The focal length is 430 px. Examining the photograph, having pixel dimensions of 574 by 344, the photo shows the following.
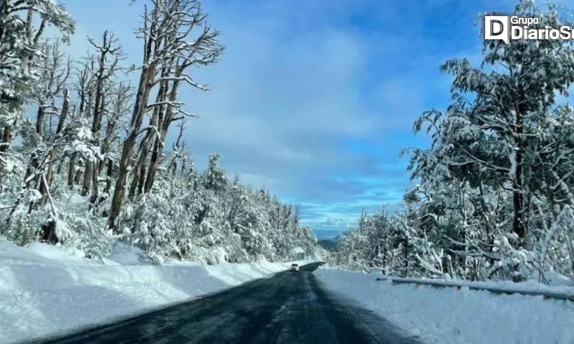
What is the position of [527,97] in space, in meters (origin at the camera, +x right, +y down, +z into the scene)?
(9.22, -2.85, 16.33)

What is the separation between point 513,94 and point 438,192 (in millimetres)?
8110

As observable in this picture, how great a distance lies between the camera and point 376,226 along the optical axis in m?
68.9

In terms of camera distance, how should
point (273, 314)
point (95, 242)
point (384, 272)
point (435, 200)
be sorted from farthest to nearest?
point (384, 272)
point (435, 200)
point (95, 242)
point (273, 314)

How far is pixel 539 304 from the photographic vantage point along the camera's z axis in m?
6.61

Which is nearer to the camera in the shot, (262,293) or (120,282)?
(120,282)

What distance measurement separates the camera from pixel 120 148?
46.2 metres

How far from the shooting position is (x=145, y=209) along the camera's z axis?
2258 centimetres

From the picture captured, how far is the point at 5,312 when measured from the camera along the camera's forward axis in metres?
7.86

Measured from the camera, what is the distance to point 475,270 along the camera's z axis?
57.5 feet

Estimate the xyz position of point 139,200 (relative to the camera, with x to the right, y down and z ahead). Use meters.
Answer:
(-7.86, 1.51, 22.91)

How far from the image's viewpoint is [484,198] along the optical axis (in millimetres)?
18255

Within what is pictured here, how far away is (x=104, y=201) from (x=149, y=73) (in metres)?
9.67

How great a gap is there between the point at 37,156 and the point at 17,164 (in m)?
5.56

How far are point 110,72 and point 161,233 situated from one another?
11.1 m

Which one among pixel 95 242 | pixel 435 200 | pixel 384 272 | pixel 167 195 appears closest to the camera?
pixel 95 242

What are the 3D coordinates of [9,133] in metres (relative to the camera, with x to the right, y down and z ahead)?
(-14.81, -2.03, 23.02)

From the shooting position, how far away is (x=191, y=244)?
33.3 m

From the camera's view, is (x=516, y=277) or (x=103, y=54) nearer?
(x=516, y=277)

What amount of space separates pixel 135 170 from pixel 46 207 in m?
12.1

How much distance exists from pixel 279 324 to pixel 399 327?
2.98 meters

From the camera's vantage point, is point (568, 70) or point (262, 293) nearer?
point (568, 70)

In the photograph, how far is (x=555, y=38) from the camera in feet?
50.5
